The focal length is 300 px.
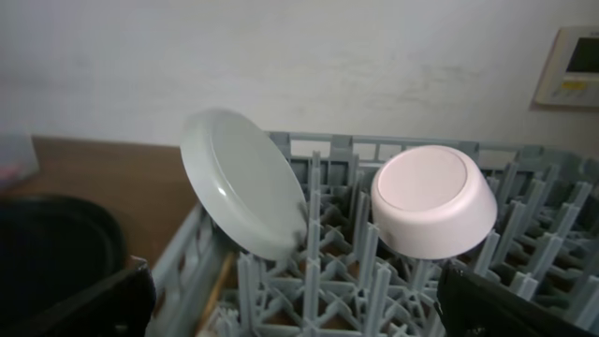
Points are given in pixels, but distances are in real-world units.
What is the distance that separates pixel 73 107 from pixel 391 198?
0.72 meters

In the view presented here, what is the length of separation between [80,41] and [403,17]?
620 millimetres

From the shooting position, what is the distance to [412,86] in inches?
21.88

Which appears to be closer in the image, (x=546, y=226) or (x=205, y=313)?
(x=205, y=313)

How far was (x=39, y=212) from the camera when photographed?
16.90 inches

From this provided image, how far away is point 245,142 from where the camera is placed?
33.0 centimetres

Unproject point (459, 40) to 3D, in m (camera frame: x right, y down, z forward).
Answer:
(0.277, -0.217, 0.514)

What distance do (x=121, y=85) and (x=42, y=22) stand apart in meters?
0.18

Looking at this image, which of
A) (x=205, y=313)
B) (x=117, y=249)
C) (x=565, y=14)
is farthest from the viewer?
(x=565, y=14)

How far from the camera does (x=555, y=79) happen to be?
519mm

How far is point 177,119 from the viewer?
64.7 cm

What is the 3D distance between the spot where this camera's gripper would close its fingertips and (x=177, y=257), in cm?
16.5

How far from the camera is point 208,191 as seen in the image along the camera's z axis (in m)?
0.25

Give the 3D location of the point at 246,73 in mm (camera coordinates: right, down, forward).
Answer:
(-97, -182, 586)

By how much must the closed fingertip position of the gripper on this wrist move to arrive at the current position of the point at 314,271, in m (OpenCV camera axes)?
(0.014, 0.044, 0.137)

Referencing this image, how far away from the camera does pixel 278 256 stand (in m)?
0.29

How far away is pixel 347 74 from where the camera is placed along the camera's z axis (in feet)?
1.84

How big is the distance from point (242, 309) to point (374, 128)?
1.460 ft

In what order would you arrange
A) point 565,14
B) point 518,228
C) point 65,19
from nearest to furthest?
point 518,228
point 565,14
point 65,19

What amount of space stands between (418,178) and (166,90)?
536 millimetres

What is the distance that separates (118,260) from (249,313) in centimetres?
19.0

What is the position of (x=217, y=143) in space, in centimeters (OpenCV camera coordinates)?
(-7.3, -2.2, 28.0)

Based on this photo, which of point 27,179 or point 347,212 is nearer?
point 347,212

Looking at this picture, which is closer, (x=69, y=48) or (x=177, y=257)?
(x=177, y=257)

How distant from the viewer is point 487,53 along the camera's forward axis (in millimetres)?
517

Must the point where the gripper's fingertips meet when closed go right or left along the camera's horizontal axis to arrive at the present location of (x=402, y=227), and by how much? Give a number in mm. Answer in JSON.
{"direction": "right", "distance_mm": 96}

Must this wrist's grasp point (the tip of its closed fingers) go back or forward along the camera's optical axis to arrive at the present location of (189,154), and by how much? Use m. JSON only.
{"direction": "forward", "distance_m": 0.165}
